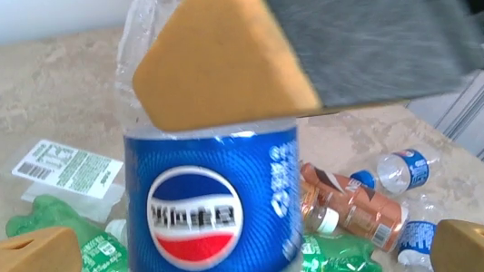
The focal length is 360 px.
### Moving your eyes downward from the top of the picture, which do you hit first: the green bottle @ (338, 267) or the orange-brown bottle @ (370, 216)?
the orange-brown bottle

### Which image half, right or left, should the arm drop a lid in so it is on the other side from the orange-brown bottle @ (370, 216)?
left

